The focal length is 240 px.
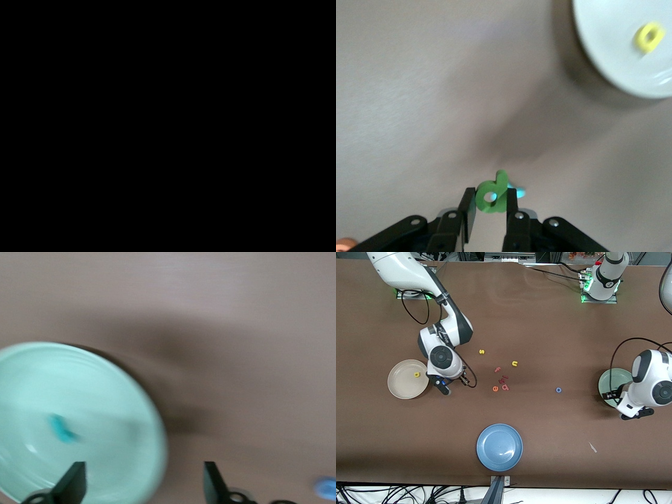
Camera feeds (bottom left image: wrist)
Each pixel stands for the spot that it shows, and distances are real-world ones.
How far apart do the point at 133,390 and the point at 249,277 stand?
0.441 ft

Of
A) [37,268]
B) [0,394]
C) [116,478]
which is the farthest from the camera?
[116,478]

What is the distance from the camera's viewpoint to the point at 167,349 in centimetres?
21.3

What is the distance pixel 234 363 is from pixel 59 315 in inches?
6.48

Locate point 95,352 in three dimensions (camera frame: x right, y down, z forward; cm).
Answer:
(-6.8, -2.4, 21.7)

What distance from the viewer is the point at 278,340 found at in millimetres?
206

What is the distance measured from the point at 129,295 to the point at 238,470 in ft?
0.678

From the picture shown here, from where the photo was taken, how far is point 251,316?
0.659 feet

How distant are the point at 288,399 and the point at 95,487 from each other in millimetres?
223

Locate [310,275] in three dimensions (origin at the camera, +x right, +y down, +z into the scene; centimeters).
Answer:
(11.3, -8.1, 18.9)

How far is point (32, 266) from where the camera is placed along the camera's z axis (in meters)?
0.196

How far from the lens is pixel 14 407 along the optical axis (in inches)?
9.17

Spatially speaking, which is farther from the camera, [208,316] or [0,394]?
[0,394]

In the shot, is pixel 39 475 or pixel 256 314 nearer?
pixel 256 314

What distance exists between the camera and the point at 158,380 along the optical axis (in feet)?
0.730

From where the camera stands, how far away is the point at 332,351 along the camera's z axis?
0.678 ft

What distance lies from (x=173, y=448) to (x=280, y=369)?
0.129 m

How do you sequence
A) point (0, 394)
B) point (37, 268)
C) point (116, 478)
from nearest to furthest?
point (37, 268)
point (0, 394)
point (116, 478)

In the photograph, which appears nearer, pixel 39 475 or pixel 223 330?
pixel 223 330

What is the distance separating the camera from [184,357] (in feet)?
0.705

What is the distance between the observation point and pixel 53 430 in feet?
0.789

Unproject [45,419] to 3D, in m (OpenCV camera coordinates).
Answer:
(-0.127, 0.043, 0.237)

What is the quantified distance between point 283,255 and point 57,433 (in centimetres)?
26.3
